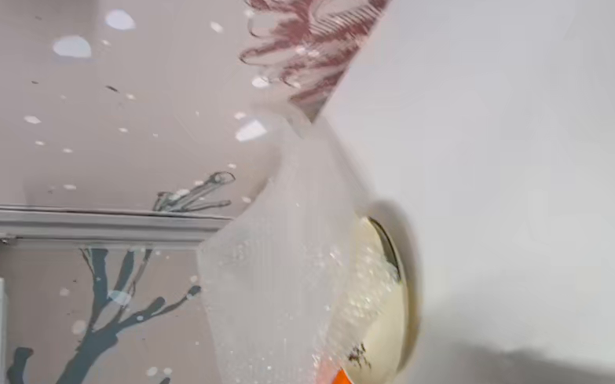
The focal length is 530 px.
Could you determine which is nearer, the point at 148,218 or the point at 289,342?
the point at 289,342

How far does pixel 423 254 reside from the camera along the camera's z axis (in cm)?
42.2

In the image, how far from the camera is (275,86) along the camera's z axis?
2.167ft

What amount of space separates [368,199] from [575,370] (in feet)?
0.935

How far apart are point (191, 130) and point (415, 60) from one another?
361 mm

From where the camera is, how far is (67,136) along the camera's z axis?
73.2 centimetres

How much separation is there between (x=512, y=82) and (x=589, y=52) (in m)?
0.062

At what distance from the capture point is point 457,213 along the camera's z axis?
38.2 cm

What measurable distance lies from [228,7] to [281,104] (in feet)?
0.489

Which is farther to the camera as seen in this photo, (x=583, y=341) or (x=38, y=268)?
(x=38, y=268)

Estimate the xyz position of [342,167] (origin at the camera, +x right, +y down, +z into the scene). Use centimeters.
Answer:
(4.2, -2.3, 58.3)

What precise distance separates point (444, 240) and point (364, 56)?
21.8cm

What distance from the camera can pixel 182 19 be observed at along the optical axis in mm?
577

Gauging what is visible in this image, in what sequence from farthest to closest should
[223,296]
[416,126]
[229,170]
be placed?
[229,170], [223,296], [416,126]

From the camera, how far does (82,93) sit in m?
0.669

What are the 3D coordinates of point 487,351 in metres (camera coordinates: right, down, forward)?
(0.122, 0.100, 0.335)

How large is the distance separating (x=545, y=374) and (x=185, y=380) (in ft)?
2.249

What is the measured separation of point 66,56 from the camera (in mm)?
619

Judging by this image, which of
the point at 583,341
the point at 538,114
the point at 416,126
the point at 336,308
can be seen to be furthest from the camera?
the point at 336,308

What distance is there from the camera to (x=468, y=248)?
1.199ft

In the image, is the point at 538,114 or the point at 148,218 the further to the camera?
the point at 148,218

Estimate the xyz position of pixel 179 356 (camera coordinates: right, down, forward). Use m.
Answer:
(-0.190, 0.244, 0.875)

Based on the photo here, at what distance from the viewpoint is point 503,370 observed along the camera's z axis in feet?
1.048
